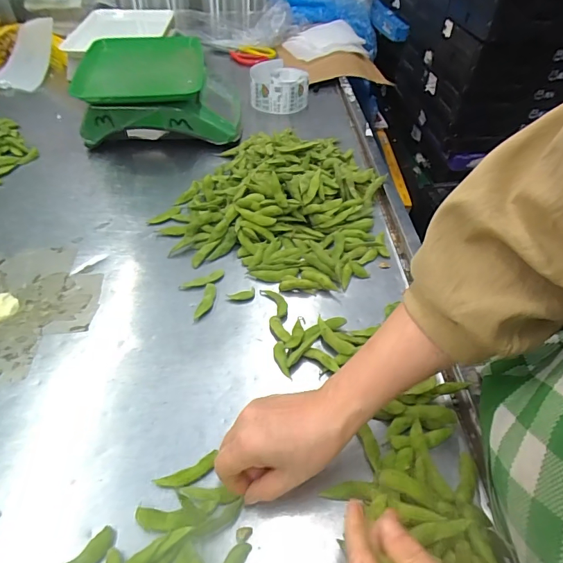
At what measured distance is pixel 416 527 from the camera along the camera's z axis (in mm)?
325

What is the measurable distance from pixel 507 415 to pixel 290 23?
3.743 feet

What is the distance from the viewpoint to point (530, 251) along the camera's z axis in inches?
11.17

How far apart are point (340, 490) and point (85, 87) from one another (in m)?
0.748

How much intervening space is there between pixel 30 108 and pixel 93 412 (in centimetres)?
81.0

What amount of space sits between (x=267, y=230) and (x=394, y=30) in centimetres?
91.5

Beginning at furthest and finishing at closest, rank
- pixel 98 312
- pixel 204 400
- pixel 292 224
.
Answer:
pixel 292 224
pixel 98 312
pixel 204 400

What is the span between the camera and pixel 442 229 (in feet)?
1.028

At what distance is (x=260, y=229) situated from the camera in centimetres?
59.2

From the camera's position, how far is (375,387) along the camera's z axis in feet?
1.046

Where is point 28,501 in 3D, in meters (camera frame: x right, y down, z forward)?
(-0.220, 0.191, 0.360)

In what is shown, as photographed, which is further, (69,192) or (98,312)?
(69,192)

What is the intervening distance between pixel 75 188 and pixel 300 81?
49.5 centimetres

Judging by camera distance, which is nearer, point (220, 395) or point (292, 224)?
point (220, 395)

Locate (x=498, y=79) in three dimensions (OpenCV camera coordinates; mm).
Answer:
(470, -438, 900)

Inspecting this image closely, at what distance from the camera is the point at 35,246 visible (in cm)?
58.5

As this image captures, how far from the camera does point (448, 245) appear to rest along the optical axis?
310 millimetres

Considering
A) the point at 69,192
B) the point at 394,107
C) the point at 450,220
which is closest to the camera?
the point at 450,220

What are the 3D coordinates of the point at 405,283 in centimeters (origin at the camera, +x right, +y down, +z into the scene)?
(16.5, 0.2, 55.0)

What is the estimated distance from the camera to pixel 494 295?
0.297 meters

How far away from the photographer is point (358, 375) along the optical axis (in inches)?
12.89

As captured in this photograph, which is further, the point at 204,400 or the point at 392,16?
the point at 392,16

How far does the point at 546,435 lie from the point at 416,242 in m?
0.339
